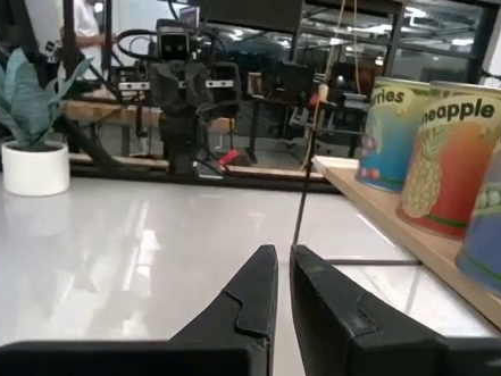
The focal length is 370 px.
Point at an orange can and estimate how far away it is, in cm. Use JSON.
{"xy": [465, 114], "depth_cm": 23.1}
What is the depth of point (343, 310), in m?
0.068
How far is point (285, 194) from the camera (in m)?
0.772
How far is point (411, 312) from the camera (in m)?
0.418
